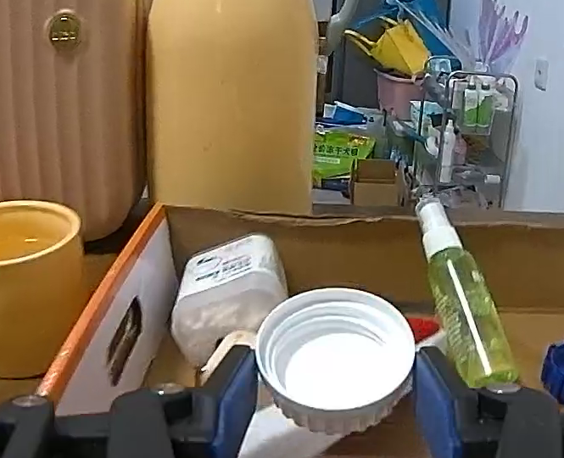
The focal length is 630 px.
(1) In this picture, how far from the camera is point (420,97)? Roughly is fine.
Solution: 2.4m.
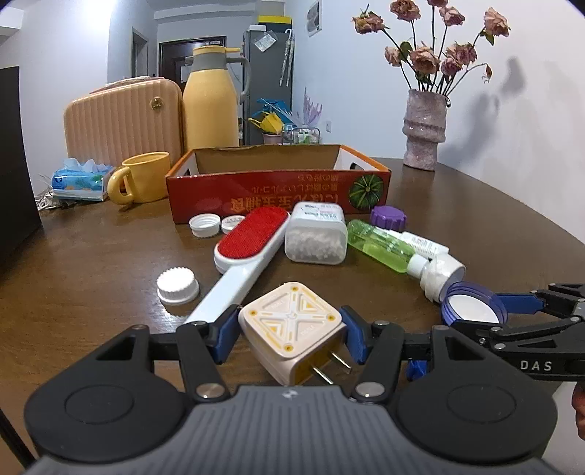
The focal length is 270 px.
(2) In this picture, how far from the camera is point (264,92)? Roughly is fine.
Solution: 2.8m.
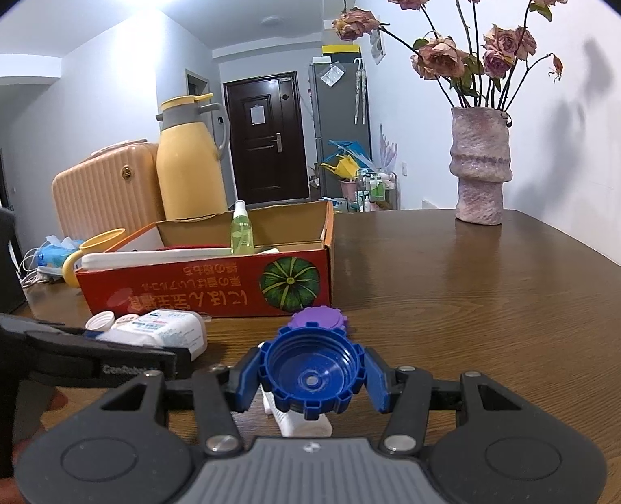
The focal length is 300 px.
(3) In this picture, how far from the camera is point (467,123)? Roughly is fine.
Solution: 0.5m.
